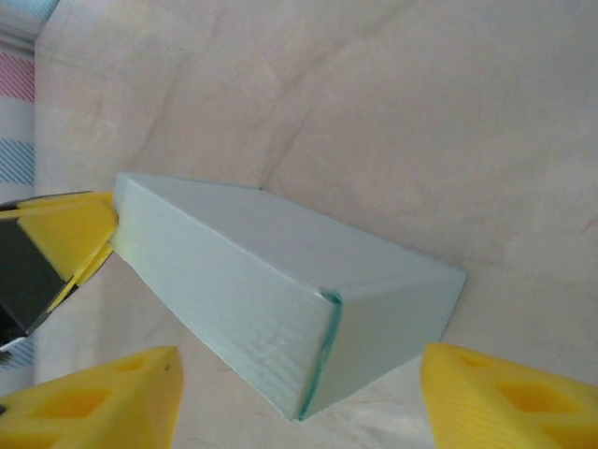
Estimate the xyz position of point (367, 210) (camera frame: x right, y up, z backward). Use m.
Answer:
(0.041, 0.009, -0.208)

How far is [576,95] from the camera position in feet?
0.48

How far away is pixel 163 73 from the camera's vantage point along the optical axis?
1.211ft

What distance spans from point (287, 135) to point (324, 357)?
7.13 inches

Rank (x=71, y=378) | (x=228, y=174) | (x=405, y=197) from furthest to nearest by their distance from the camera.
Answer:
(x=228, y=174) > (x=405, y=197) > (x=71, y=378)

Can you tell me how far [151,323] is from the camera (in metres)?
0.37

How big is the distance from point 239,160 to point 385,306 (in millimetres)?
198

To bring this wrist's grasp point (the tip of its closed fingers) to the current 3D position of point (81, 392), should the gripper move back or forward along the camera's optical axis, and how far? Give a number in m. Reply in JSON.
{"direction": "back", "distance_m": 0.020}

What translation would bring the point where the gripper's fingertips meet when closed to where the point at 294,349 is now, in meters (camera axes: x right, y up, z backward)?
(-0.001, 0.000, -0.010)

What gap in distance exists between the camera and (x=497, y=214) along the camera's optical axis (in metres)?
0.16

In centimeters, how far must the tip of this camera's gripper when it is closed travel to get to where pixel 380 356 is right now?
4.8

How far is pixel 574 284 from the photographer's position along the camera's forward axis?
5.69 inches

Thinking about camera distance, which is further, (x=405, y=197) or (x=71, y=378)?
(x=405, y=197)

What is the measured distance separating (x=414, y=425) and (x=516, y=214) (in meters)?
0.12

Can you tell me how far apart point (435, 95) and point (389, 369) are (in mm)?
133

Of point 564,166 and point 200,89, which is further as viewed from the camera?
point 200,89

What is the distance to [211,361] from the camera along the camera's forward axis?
301mm

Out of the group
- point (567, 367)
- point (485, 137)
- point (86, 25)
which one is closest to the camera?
point (567, 367)

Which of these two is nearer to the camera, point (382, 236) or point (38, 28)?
point (382, 236)

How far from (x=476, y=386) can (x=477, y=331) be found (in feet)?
0.37

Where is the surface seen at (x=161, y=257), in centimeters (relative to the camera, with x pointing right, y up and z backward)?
(-5.7, -1.4, -15.8)

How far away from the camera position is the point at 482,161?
168mm

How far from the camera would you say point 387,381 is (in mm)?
196

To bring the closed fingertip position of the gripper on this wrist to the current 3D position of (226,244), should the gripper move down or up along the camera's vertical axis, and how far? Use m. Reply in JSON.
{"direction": "up", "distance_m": 0.029}

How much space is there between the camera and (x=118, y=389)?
0.07 metres

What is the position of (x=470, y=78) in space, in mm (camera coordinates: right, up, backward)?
(83, 70, -173)

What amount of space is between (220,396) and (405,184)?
0.22 meters
